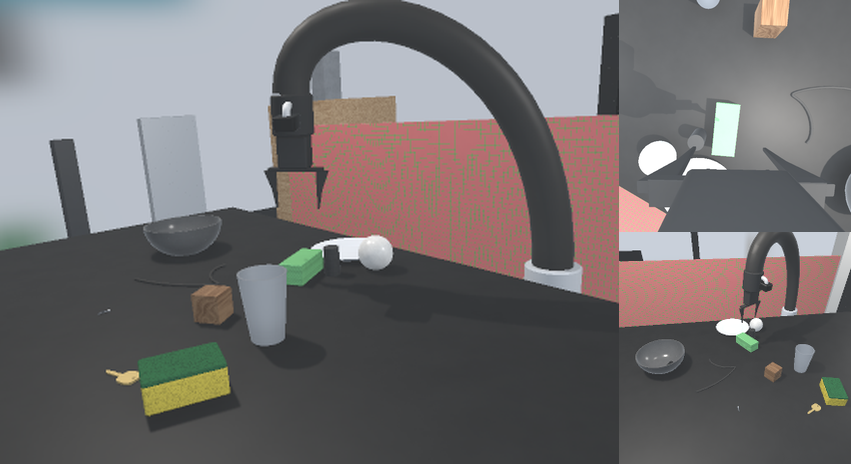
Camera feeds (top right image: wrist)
How far off is the cube located at <770, 18> from the cylinder located at <697, 138>?
Options: 23.9 cm | 11.2 cm
23.9 cm
Tell me how far into the scene the block located at <725, 129> sits, measured from the camera.
Options: 35.5 cm | 24.2 cm
24.2 cm
The cube located at <770, 18> — depth?
Options: 46.7 cm | 10.4 cm | 22.1 cm | 98.9 cm
22.1 cm
